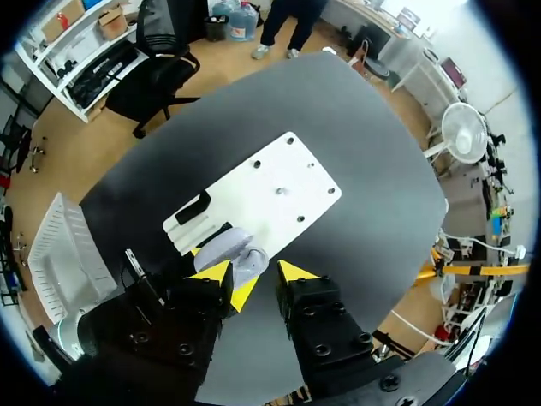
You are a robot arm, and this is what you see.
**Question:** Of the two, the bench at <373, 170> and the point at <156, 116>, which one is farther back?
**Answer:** The point at <156, 116>.

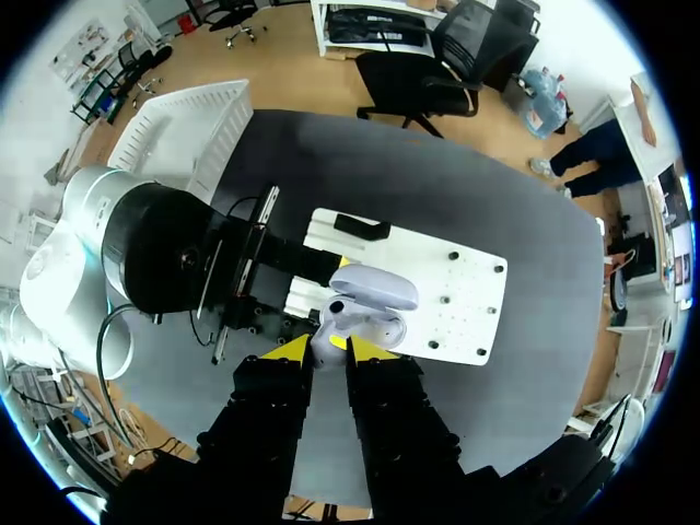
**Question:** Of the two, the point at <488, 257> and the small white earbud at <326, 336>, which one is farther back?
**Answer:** The point at <488, 257>.

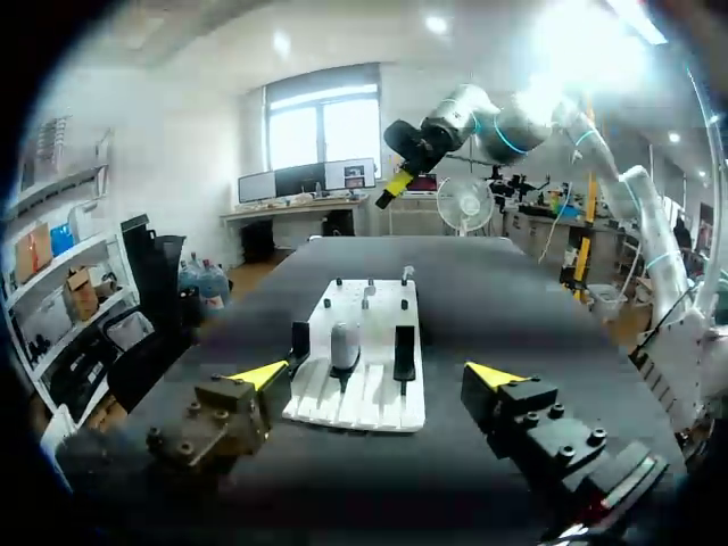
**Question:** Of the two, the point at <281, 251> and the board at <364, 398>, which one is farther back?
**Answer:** The point at <281, 251>.

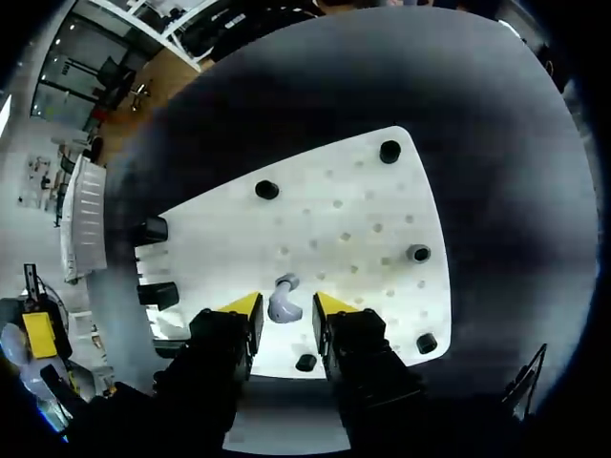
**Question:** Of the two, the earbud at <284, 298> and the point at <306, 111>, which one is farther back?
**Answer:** The point at <306, 111>.

